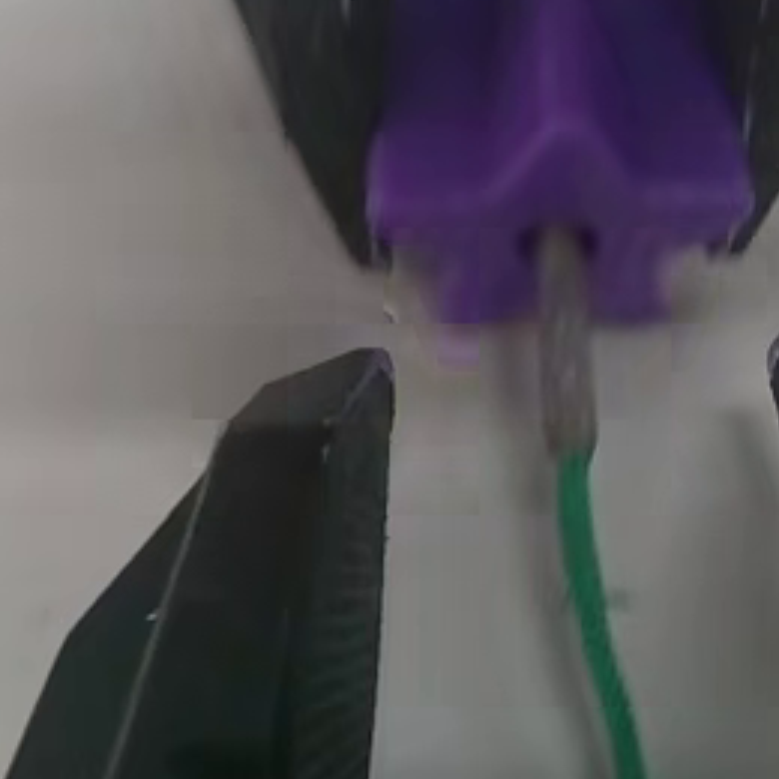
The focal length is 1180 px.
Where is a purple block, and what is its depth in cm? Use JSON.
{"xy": [555, 97], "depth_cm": 8.9}
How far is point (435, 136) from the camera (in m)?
0.10
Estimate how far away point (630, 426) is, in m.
0.11
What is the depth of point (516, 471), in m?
0.10
